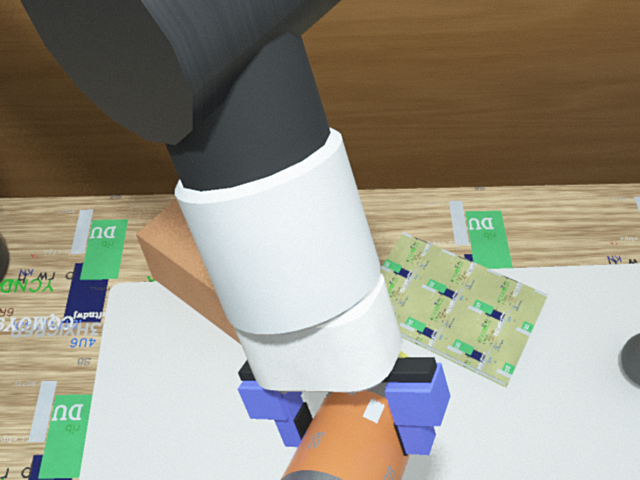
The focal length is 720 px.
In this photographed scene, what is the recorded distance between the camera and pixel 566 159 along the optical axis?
1.114 m

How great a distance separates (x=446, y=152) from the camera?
1.097 meters

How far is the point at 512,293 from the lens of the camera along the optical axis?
30.53 inches

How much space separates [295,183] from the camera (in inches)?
10.25

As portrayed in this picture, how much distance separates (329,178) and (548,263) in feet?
1.970

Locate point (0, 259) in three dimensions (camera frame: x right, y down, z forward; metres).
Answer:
(-0.355, 0.022, 0.799)

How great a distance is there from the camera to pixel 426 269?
2.609 ft

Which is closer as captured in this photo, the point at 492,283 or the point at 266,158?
the point at 266,158

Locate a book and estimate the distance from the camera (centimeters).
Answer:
(460, 308), 76.6 centimeters

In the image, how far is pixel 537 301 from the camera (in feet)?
2.524

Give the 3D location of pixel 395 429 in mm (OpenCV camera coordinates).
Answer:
(34, 86, 327)

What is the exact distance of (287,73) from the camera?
25.6cm

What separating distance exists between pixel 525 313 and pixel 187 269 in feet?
1.166

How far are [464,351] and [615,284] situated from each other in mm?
197

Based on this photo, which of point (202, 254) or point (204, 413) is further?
point (204, 413)

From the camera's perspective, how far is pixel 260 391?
344 millimetres

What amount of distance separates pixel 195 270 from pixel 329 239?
454 mm

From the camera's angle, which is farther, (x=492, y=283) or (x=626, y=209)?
(x=626, y=209)
